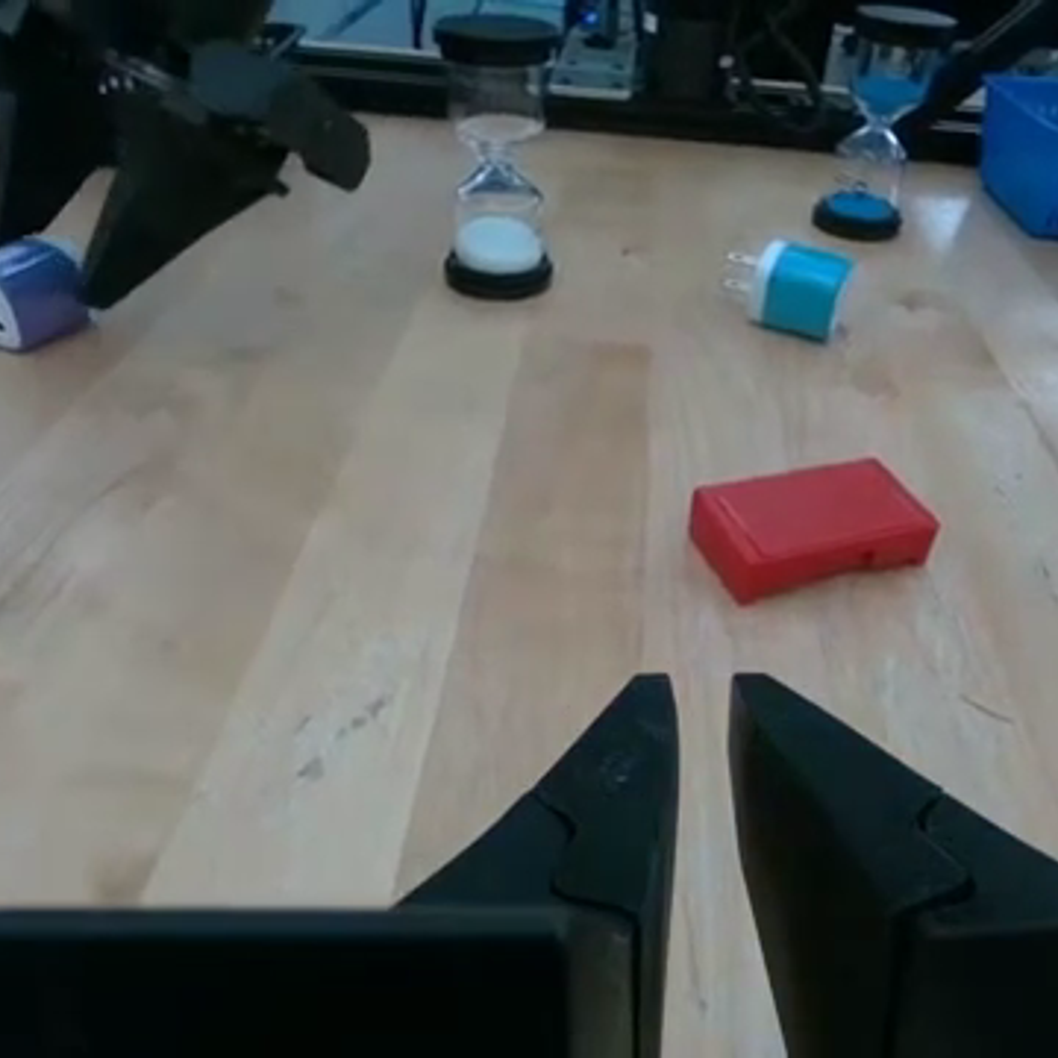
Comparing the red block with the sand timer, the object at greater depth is the sand timer.
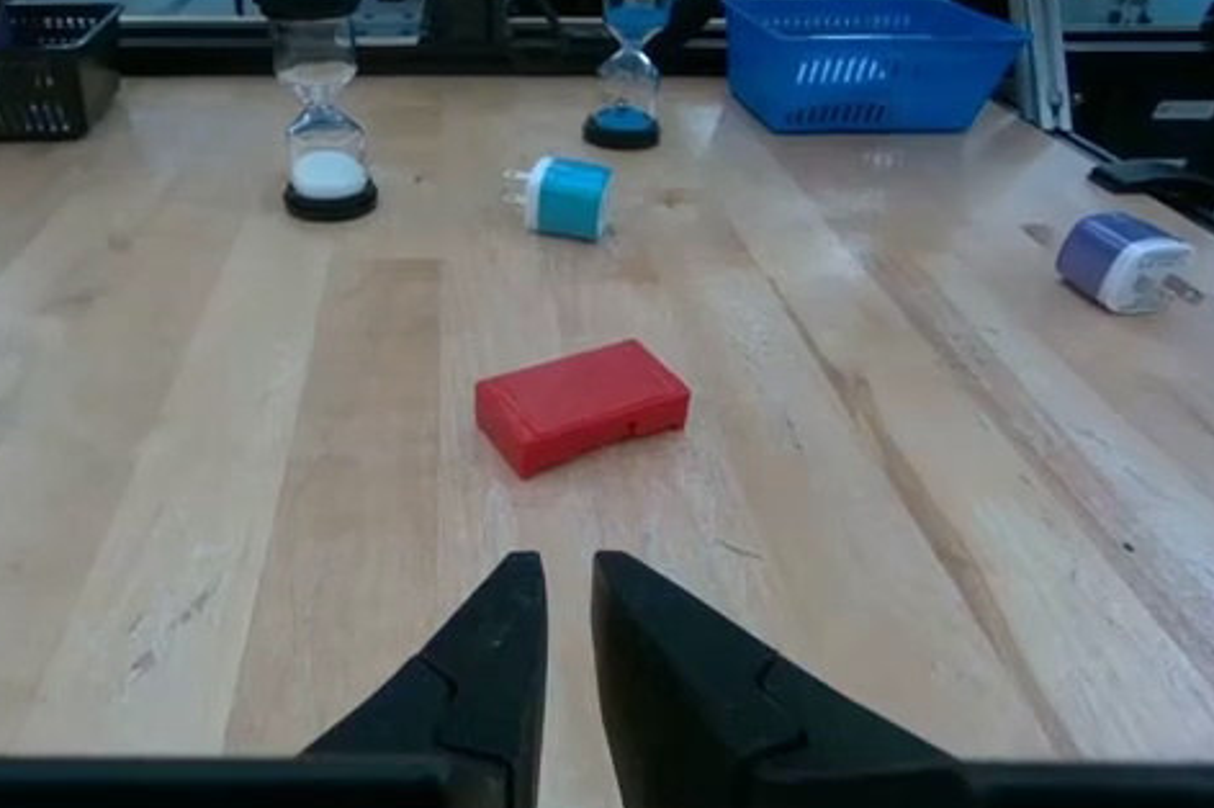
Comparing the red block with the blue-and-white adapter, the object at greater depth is the blue-and-white adapter.
